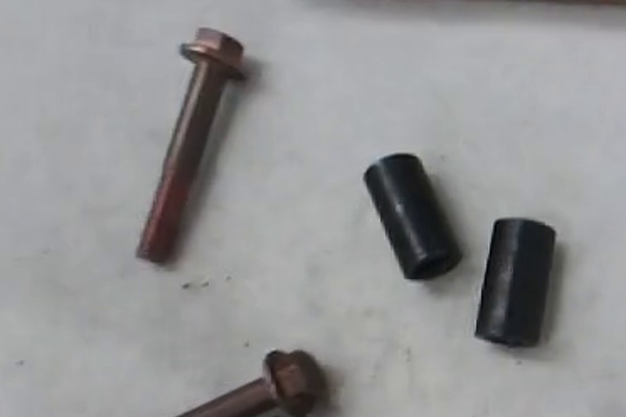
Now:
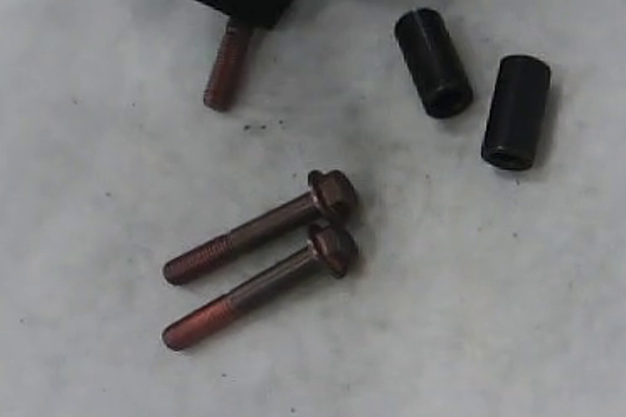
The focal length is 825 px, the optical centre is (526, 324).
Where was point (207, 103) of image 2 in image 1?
[140, 255]
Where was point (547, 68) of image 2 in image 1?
[551, 230]
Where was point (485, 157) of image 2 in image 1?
[479, 337]
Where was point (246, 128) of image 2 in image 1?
[186, 286]
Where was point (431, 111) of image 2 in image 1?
[411, 275]
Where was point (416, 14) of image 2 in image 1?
[391, 161]
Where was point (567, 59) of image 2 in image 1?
[576, 213]
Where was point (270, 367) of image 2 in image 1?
out of view
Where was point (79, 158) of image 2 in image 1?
out of view
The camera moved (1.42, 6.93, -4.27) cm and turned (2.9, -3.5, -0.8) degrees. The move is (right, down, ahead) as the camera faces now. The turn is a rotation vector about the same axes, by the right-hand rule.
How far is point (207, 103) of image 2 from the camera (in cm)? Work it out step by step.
Same point in image 1: (140, 255)
Lens distortion: small
Corrected for the turn = (140, 255) rotated by (-2.9, 3.5, 0.8) degrees = (202, 293)
Shift in y = 293 - 103 = 190 px
Pixels from centre = 293 - 324 = -31 px
Depth = (focal length · move down - pixels from centre · move ahead) / shift = (825 · 6.93 - (-31) · (-4.27)) / 190 = (5717.25 - 132.37) / 190 = 5584.88 / 190 = 29.4 cm
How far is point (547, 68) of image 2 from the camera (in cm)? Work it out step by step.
Same point in image 1: (551, 230)
Lens distortion: small
Corrected for the turn = (551, 230) rotated by (-2.9, 3.5, 0.8) degrees = (602, 273)
Shift in y = 273 - 68 = 205 px
Pixels from centre = 273 - 324 = -51 px
Depth = (focal length · move down - pixels from centre · move ahead) / shift = (825 · 6.93 - (-51) · (-4.27)) / 205 = (5717.25 - 217.77) / 205 = 5499.48 / 205 = 26.8 cm
